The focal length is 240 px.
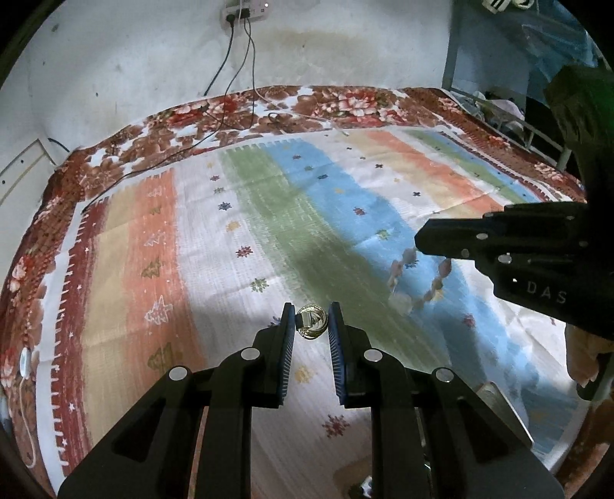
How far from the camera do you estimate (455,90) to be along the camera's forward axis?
1018 mm

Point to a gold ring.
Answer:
(313, 326)

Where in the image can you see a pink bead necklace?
(418,284)

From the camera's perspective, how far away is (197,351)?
210 millimetres

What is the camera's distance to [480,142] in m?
0.770

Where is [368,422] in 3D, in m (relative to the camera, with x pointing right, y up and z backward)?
(0.053, -0.154, -0.171)

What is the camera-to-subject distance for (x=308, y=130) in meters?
0.650

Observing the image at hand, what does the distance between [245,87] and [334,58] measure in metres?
0.420

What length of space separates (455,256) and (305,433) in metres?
0.184

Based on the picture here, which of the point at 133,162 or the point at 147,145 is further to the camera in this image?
the point at 147,145

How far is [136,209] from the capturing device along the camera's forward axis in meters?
0.371

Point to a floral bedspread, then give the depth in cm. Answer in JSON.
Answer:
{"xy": [345, 104], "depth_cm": 78.8}

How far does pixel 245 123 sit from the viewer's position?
66.6cm

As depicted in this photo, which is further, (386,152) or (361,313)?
(386,152)

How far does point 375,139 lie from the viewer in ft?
2.047

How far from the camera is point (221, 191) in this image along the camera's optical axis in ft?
1.340

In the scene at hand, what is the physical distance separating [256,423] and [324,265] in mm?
201

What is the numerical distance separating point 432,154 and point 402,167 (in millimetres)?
208

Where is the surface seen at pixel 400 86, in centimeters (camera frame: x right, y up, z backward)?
(48.1, 90.5, -97.0)

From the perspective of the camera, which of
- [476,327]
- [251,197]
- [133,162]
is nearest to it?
[476,327]
